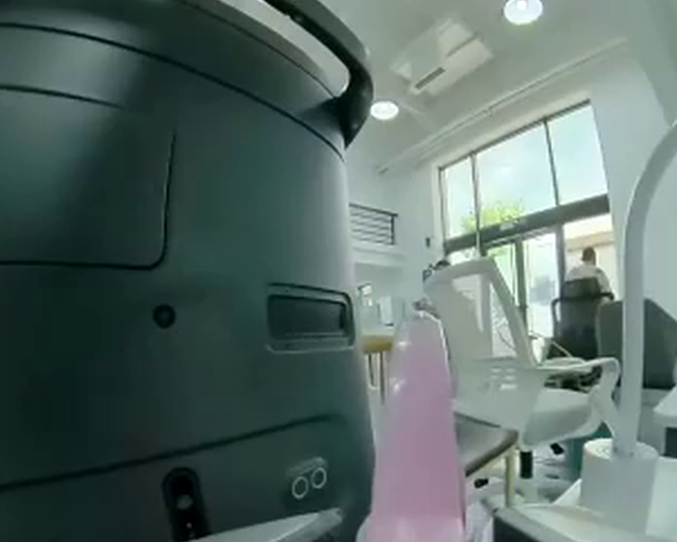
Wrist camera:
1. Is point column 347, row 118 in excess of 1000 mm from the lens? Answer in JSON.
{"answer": false}
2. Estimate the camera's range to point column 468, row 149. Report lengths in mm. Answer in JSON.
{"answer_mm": 6238}
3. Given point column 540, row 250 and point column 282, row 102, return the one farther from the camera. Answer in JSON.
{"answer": "point column 540, row 250"}
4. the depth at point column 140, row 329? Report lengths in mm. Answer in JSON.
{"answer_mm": 230}
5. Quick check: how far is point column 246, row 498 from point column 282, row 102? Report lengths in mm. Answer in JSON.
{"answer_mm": 388}
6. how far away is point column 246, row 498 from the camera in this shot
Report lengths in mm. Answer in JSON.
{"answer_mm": 244}
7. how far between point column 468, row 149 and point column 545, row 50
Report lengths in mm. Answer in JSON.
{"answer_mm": 2285}
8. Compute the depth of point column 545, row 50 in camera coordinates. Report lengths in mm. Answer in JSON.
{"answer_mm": 4262}
